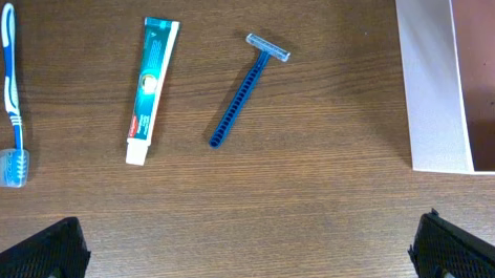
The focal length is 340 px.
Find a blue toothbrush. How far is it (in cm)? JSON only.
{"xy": [13, 156], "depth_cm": 32.2}
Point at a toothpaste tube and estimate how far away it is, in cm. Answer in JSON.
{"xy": [162, 29], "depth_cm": 33.9}
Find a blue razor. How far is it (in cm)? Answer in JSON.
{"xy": [268, 49], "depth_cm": 32.4}
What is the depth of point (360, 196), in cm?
31.5
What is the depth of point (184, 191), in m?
0.323
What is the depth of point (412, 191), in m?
0.314
